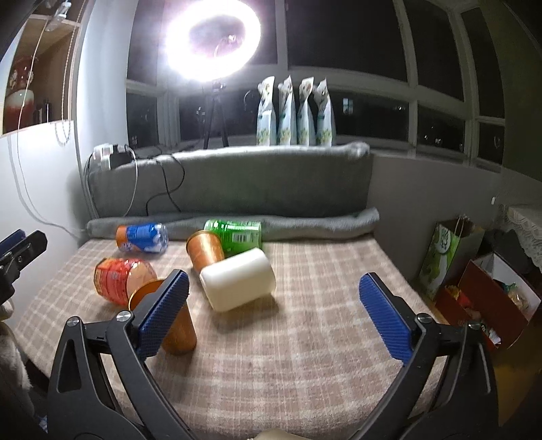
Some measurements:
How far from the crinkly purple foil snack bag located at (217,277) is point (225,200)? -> I can't tell, because I don't see any crinkly purple foil snack bag.
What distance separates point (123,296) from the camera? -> 8.8 inches
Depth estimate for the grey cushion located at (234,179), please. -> 18.8 inches
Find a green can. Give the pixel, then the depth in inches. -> (237,234), 16.0 inches
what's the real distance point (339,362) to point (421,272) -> 23.4 inches
